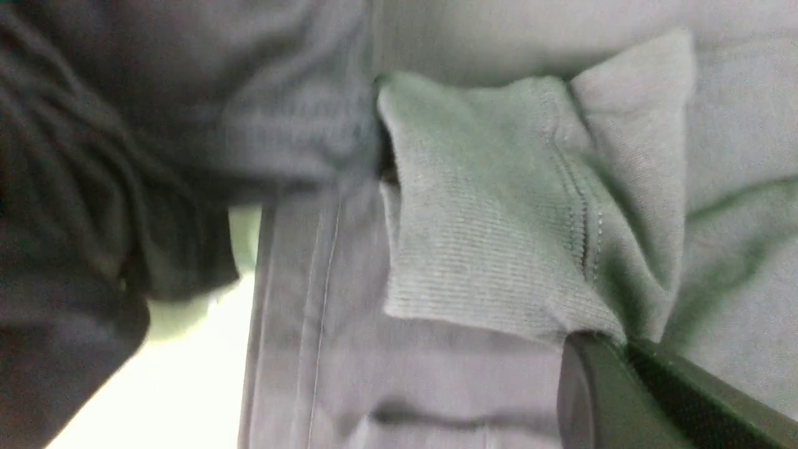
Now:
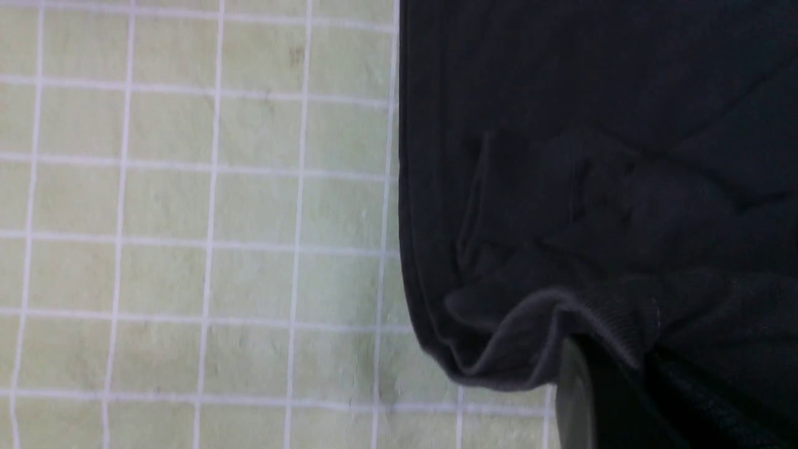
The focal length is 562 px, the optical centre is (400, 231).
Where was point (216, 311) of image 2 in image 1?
out of view
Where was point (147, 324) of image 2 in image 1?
out of view
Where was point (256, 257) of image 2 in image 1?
out of view
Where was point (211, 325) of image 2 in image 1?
out of view
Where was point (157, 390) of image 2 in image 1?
out of view
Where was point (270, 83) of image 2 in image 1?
out of view
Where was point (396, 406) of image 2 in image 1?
out of view
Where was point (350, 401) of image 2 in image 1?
out of view
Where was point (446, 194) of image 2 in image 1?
out of view
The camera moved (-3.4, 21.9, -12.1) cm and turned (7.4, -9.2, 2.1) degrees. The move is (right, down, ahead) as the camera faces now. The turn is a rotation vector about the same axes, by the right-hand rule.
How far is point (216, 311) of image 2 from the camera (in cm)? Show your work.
Same point in image 1: out of view, so can't triangulate
Depth ≈ 30.5 cm
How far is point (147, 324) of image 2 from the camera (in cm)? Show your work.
Same point in image 1: out of view, so can't triangulate
Depth ≈ 30.4 cm
